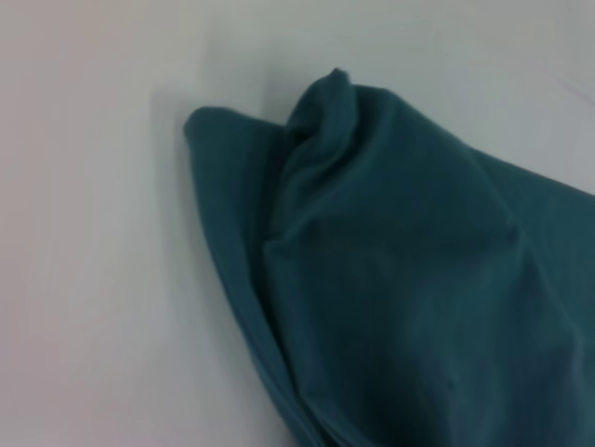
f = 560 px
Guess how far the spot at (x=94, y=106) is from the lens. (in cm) 21.9 cm
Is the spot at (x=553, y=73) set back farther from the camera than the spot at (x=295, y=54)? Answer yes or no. Yes
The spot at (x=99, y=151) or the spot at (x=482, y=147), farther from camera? The spot at (x=482, y=147)
